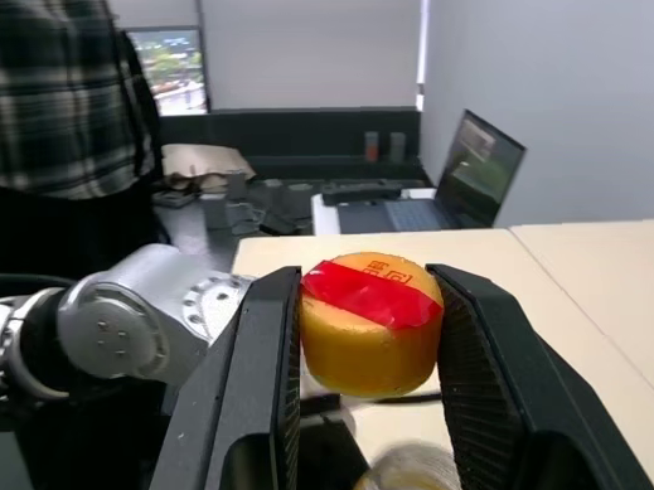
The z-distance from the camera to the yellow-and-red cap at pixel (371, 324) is 3.4 inches.
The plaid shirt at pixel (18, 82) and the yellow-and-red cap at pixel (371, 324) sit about 25.1 inches from each other.
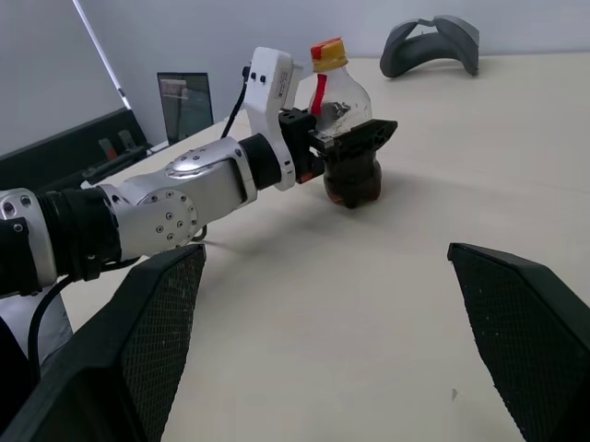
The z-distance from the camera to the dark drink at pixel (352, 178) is 13.4 inches.
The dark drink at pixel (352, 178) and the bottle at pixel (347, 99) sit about 2.8 inches from each other.
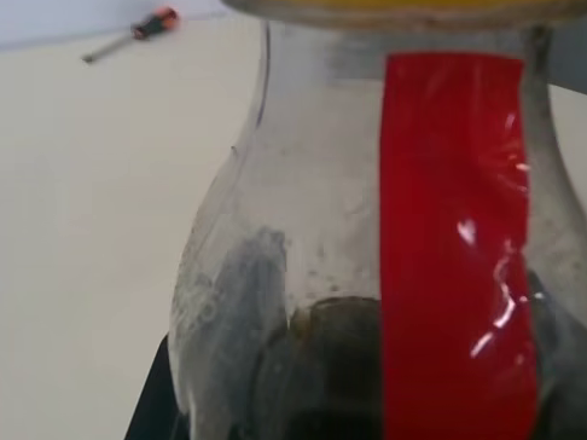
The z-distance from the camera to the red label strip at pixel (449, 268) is 3.2 inches.
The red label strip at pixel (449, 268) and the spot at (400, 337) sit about 0.8 inches from each other.
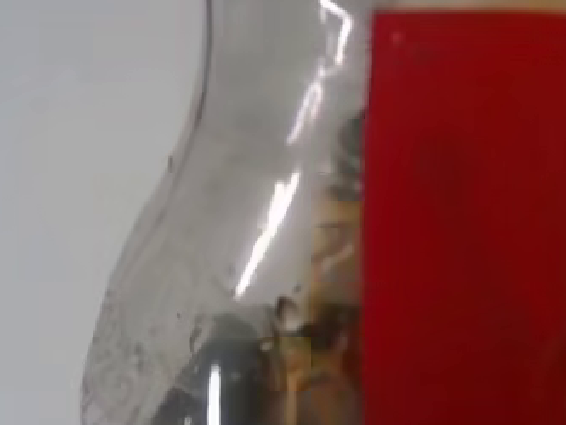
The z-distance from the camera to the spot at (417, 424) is 3.1 inches.
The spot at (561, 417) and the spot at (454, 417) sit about 1.0 inches from each other.
